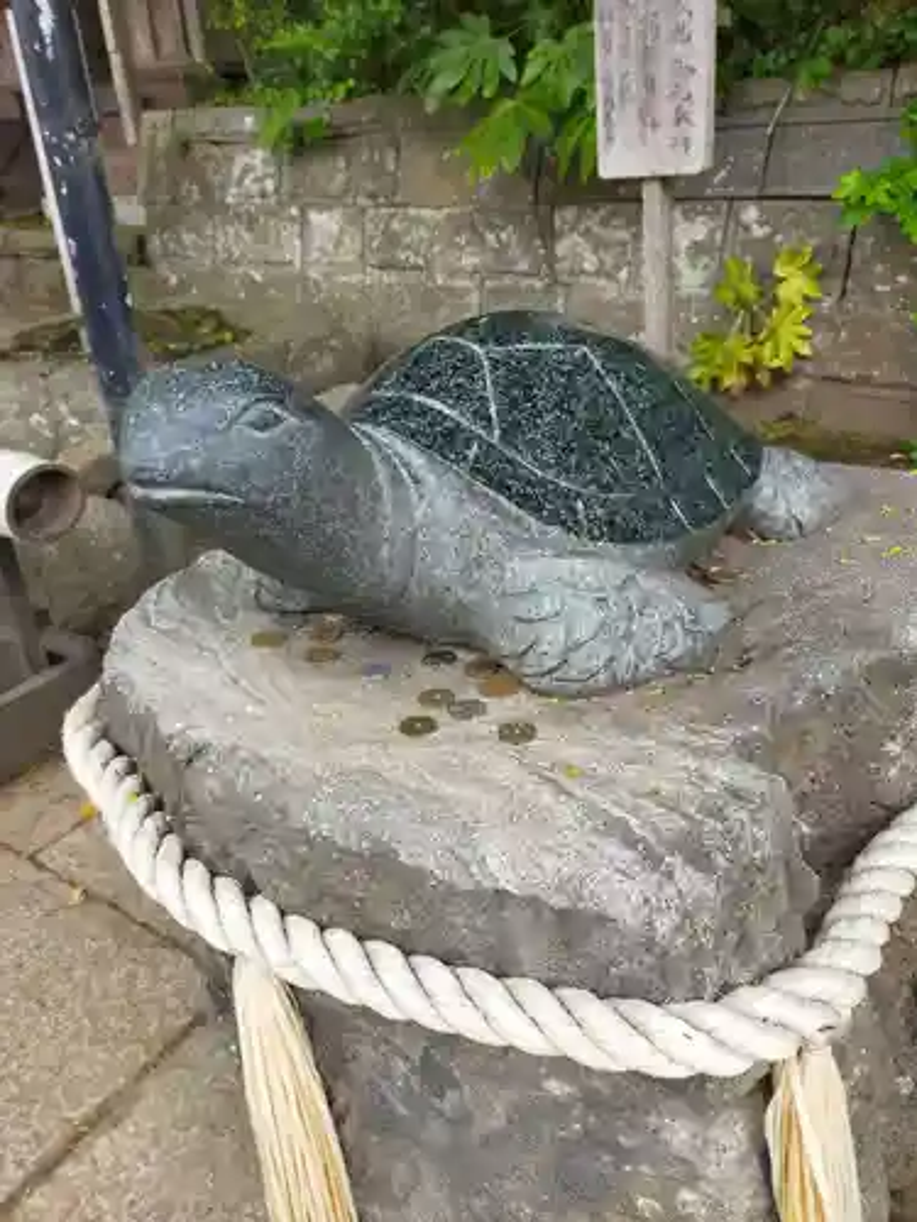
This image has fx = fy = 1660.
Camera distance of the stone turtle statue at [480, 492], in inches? The depth is 41 inches.
